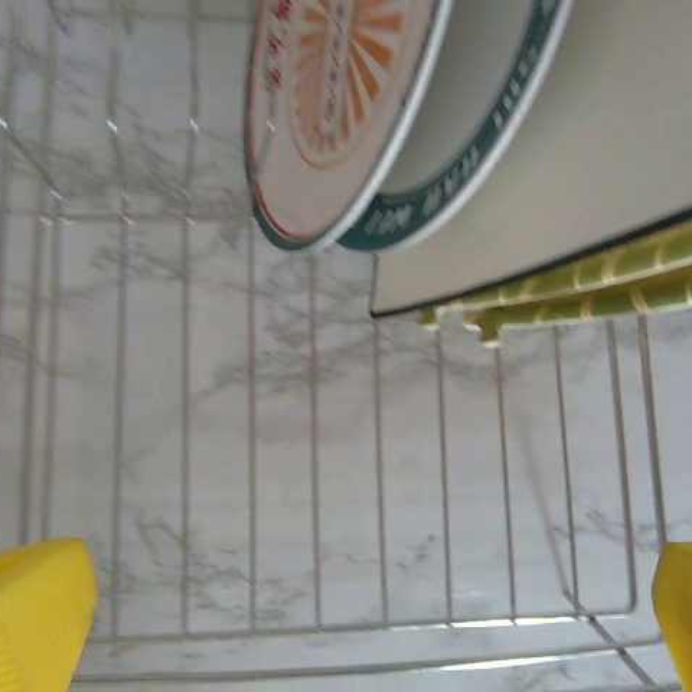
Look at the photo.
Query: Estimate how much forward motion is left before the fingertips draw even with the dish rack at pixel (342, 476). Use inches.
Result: 6.5 inches in the pointing direction.
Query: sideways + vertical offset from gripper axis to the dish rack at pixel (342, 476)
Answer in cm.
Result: In gripper coordinates, pointing the fingers straight at the dish rack at pixel (342, 476) calls for a shift of 1.7 centimetres to the left and 10.7 centimetres down.
